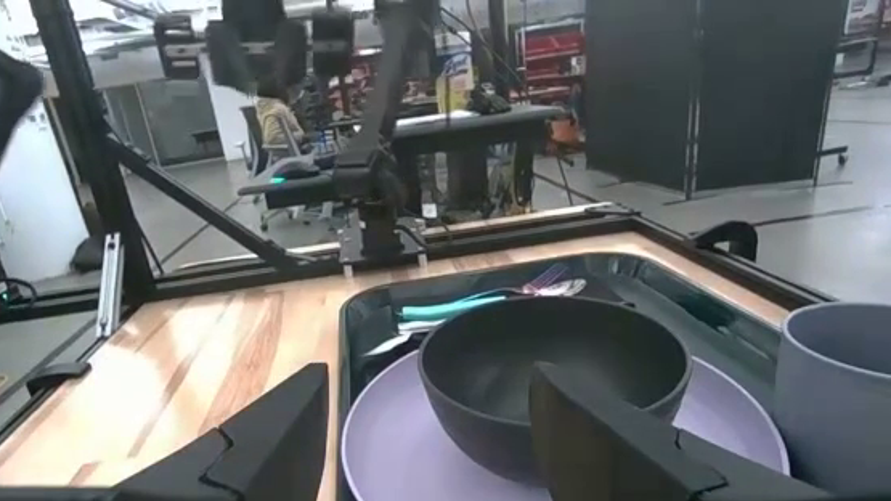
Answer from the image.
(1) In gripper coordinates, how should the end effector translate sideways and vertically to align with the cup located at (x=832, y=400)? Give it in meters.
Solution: 0.217 meters right, 0.087 meters down.
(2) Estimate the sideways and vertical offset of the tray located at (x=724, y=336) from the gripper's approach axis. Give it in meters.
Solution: 0.286 meters right, 0.137 meters down.
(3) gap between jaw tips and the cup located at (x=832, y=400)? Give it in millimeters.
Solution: About 268 millimeters.
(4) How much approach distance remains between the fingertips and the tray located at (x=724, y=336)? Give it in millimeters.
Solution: About 310 millimeters.
